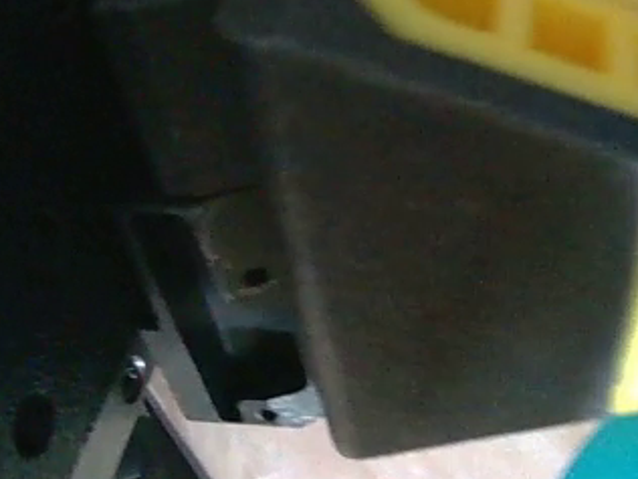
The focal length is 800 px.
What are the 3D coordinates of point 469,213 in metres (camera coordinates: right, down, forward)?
(0.013, -0.002, 0.066)

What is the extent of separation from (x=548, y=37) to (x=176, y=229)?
41 mm

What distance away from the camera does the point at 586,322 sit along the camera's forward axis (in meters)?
0.074

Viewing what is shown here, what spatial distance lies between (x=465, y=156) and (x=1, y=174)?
0.121 feet

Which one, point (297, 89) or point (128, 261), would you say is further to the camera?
point (128, 261)

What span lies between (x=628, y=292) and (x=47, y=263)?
0.053 m

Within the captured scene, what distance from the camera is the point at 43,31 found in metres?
0.068

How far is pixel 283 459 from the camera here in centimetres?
24.4

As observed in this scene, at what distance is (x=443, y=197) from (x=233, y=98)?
20mm

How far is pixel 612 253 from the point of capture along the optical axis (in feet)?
0.219

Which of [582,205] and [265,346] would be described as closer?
[582,205]

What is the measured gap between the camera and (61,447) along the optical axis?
8.1 centimetres

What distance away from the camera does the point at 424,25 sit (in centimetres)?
6.4

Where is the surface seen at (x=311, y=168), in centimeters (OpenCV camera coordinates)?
(0.0, -0.6, 6.6)

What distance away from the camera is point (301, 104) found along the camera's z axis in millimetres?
62

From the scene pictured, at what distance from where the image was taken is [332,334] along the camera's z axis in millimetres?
81

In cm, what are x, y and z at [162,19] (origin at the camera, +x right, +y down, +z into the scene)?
(-1.2, -1.7, 6.5)

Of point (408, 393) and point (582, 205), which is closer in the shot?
point (582, 205)

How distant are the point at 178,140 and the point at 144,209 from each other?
0.010 metres

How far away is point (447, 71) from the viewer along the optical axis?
0.061m

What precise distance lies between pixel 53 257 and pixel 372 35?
0.036 meters
